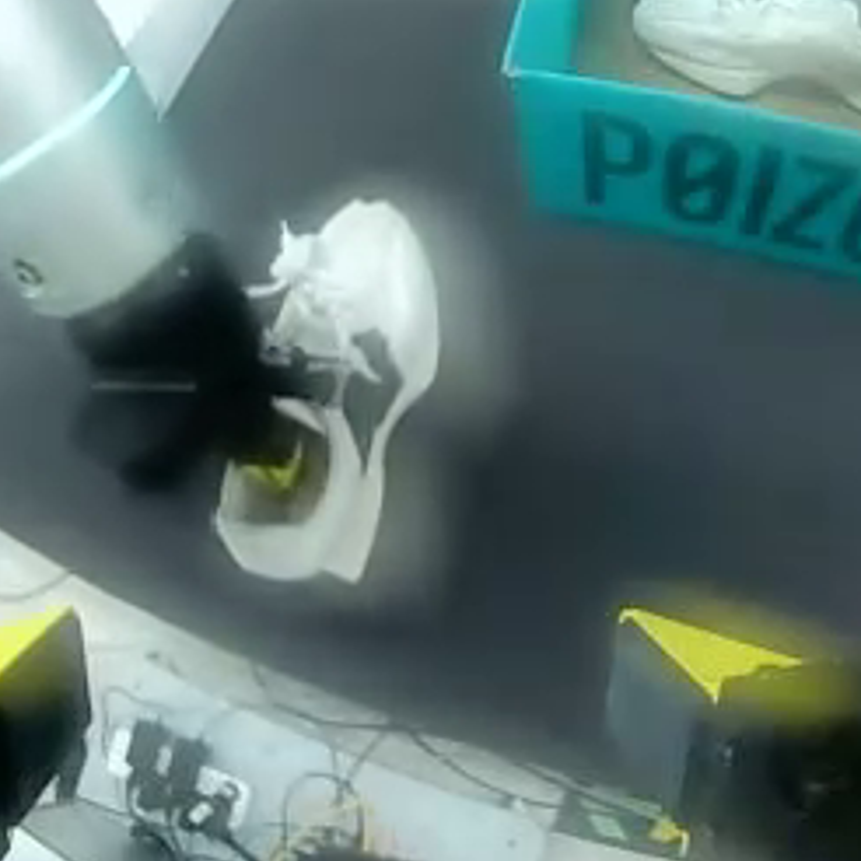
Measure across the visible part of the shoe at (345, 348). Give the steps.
Actual span: about 26.9 cm
Opposite edges: (340, 575), (349, 204)
Span in the image = sqrt((349 - 340)^2 + (575 - 204)^2) = 371 px
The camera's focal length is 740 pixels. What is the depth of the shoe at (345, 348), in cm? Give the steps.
Distance from the camera = focal length * actual span / span in the image = 740 * 26.9 / 371 = 53.7 cm
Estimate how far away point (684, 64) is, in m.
0.552
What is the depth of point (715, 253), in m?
0.511
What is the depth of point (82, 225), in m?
0.269
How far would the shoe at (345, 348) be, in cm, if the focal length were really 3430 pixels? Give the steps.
Distance from the camera = focal length * actual span / span in the image = 3430 * 26.9 / 371 = 248.7 cm
